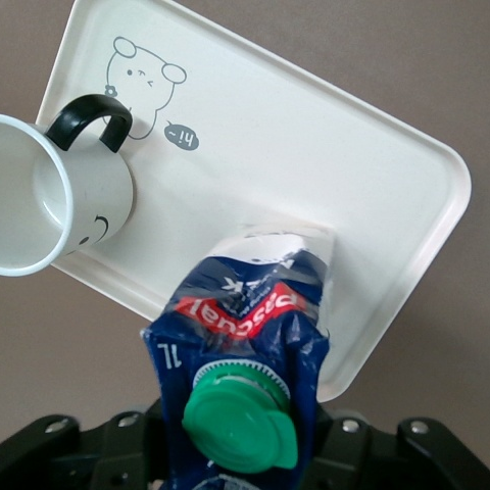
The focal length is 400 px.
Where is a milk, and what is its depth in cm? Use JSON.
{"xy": [246, 338], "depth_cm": 12.3}
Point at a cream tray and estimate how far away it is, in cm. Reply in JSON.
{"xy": [348, 203], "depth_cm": 28.8}
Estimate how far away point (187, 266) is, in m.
0.32
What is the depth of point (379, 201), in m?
0.28
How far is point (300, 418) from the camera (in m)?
0.12
